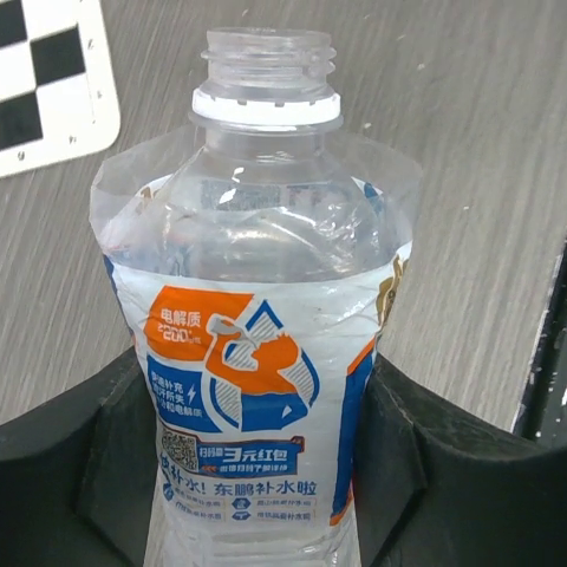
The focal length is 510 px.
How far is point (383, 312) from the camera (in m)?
0.10
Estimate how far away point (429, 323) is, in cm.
29.4
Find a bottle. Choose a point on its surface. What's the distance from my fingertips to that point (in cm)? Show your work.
Where the fingertips would meet: at (250, 347), depth: about 14.9 cm
Bottle: at (255, 209), depth: about 9.4 cm
Ahead = object depth - fingertip depth = 9.4 - 14.9 = -5.5 cm
Right of the fingertips: about 0.2 cm
Down from the fingertips: about -3.2 cm
Straight-line distance = sqrt(ahead^2 + right^2 + down^2) = sqrt((-5.5)^2 + 0.2^2 + (-3.2)^2) = 6.4 cm
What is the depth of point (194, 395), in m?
0.10
